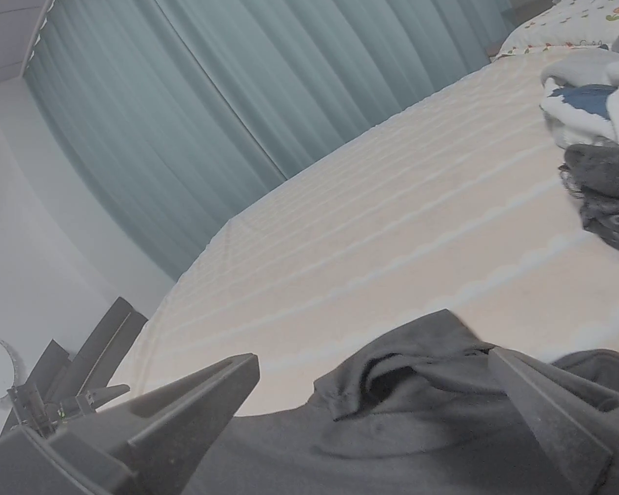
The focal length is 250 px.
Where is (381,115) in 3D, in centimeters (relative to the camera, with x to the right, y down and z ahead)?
(36.2, -70.8, 120.7)

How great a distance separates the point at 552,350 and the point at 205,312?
599 millimetres

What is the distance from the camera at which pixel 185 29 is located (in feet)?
3.649

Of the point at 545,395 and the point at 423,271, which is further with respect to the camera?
the point at 423,271

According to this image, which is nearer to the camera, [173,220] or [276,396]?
[276,396]

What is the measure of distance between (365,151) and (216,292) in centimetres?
57.1

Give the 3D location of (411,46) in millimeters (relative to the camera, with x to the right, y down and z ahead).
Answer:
(459, -1002, 956)

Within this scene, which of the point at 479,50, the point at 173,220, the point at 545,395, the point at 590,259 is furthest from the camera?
the point at 173,220

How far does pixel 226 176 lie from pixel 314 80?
83.4 centimetres

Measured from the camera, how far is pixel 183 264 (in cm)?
227.6

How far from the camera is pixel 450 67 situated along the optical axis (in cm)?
96.2

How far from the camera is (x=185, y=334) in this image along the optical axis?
21.47 inches

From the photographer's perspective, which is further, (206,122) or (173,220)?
(173,220)

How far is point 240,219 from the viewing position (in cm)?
117.6

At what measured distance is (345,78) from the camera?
113.8 cm

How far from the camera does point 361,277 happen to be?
29.0cm

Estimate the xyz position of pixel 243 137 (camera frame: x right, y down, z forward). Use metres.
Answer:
(-0.415, -0.649, 1.455)

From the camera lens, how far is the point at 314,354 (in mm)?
250

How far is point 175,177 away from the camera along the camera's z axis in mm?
1732

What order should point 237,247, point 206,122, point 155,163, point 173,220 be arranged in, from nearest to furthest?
point 237,247, point 206,122, point 155,163, point 173,220

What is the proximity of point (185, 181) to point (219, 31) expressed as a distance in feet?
3.285

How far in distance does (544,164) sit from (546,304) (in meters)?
0.190

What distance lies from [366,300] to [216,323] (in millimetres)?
330
